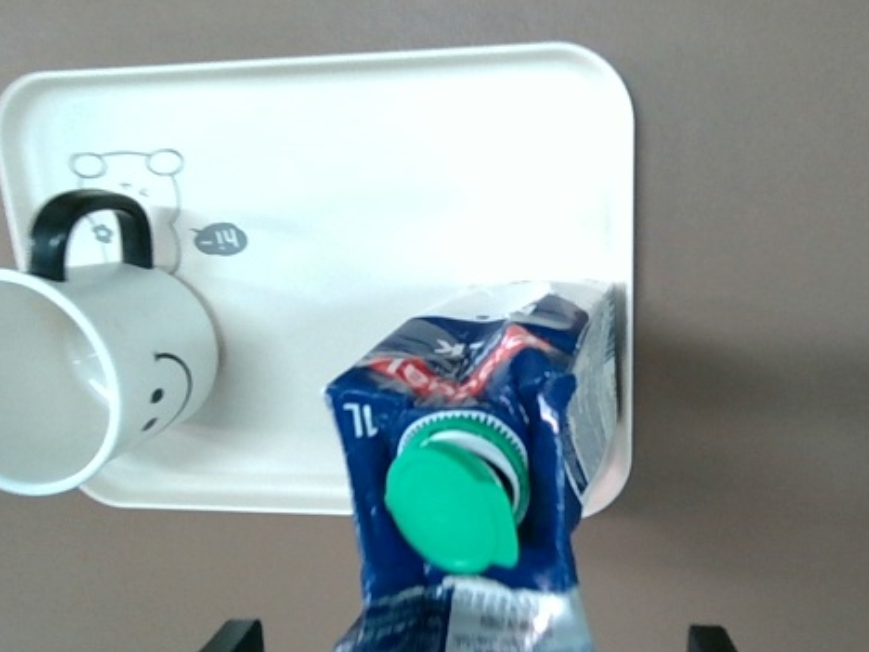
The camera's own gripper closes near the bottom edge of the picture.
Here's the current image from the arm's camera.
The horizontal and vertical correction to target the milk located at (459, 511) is 4 mm left and 34 mm up.
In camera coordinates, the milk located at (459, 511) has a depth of 149 mm.
